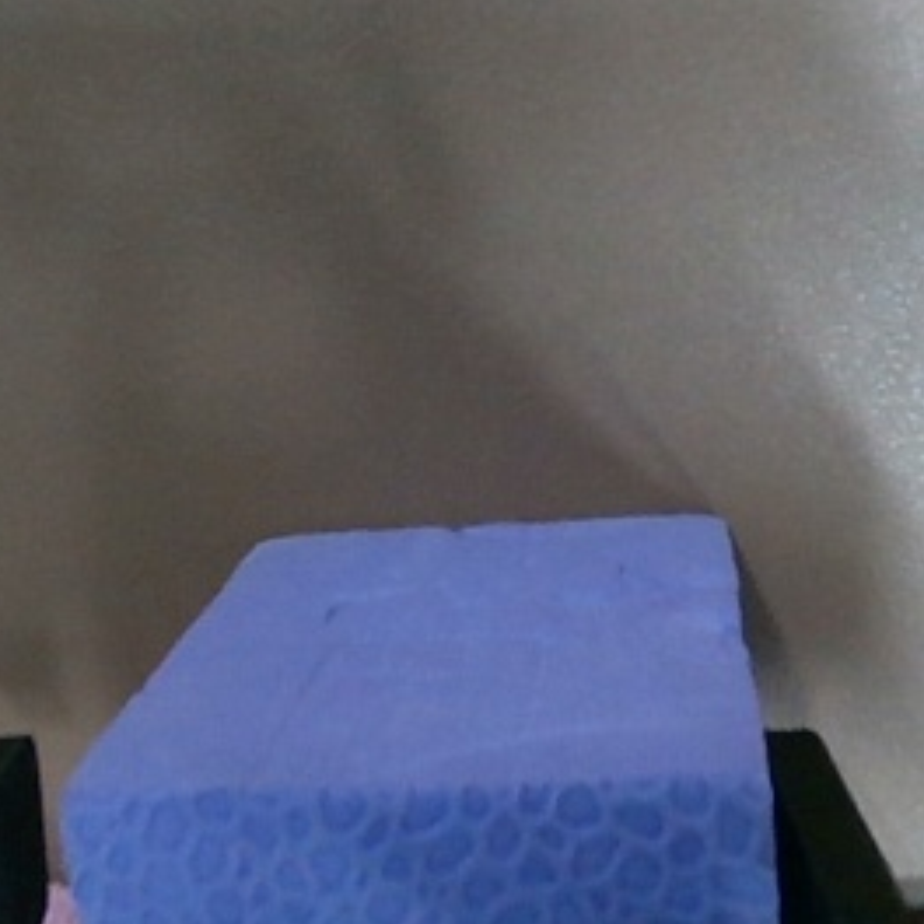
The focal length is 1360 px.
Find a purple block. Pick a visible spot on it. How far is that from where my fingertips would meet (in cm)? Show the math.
Where the fingertips would meet: pixel (398, 768), depth ≈ 16.4 cm
Purple block: pixel (421, 838), depth ≈ 10.5 cm
Ahead = object depth - fingertip depth = 10.5 - 16.4 = -5.9 cm
Right of the fingertips ≈ 0.6 cm
Down from the fingertips ≈ -1.6 cm
Total distance = √(ahead² + right² + down²) = √((-5.9)² + 0.6² + (-1.6)²) = 6.1 cm
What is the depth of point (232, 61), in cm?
15.9
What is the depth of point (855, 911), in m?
0.12
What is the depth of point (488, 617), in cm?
13.6
